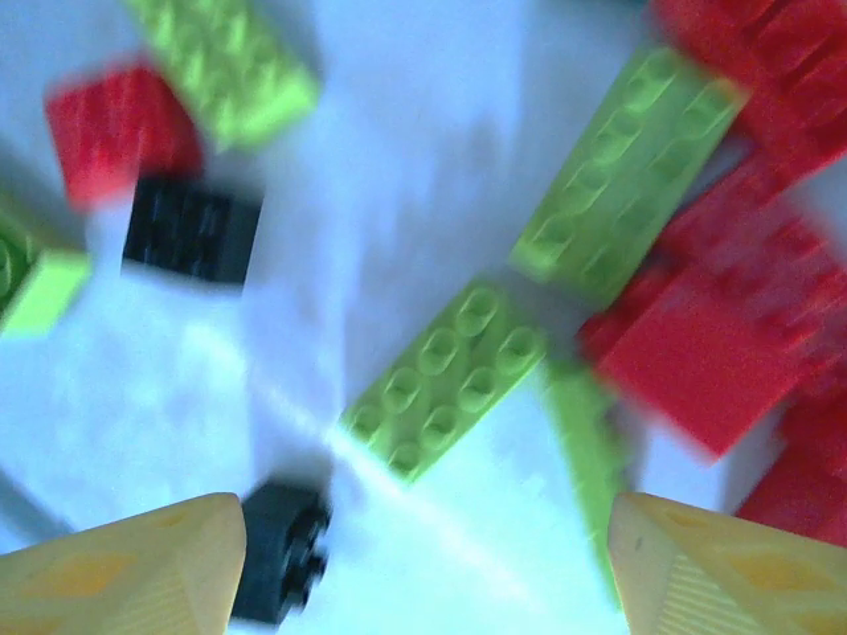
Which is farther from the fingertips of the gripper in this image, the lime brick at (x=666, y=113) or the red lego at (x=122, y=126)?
The red lego.

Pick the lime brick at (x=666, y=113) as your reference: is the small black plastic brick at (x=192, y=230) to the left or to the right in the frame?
Left.

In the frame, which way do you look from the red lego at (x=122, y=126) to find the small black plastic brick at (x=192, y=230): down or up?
Down.

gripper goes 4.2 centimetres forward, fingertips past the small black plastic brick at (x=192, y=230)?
No.

